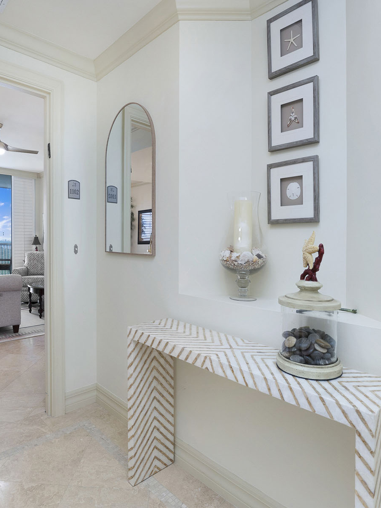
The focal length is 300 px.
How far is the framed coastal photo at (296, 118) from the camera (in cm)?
139.3
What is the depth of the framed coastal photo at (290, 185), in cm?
139.3
